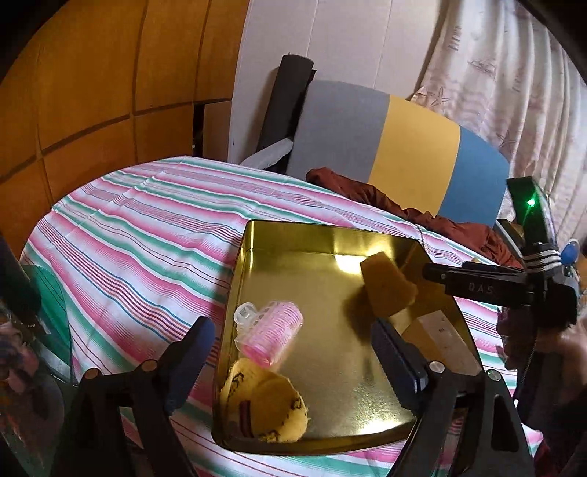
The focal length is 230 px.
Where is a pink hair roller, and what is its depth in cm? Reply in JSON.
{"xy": [273, 334], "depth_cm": 19.6}
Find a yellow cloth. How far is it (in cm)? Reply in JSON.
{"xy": [268, 407], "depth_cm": 13.2}
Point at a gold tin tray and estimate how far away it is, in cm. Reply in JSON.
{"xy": [257, 235], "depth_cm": 32.0}
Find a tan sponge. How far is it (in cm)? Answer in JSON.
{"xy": [387, 290], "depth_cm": 25.4}
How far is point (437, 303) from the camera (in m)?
0.267
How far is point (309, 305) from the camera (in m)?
0.273
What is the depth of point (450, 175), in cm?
80.7
